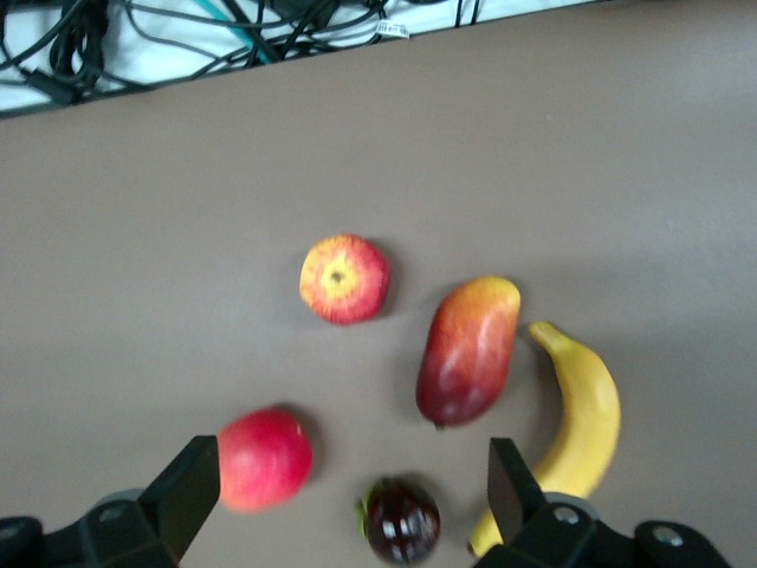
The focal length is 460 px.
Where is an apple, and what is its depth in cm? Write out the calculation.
Position in the image: (345, 275)
Endpoints: (330, 322), (359, 236)
Size in pixels = √((359 − 330)² + (322 − 236)²) = 91 px
Actual size ≈ 6.7 cm
Distance = focal length × actual size / size in pixels = 460 × 6.7 / 91 = 33.9 cm
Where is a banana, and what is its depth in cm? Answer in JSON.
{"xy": [574, 464], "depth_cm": 33.6}
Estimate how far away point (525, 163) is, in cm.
38.2
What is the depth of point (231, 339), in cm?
40.9
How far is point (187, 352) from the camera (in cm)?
41.4
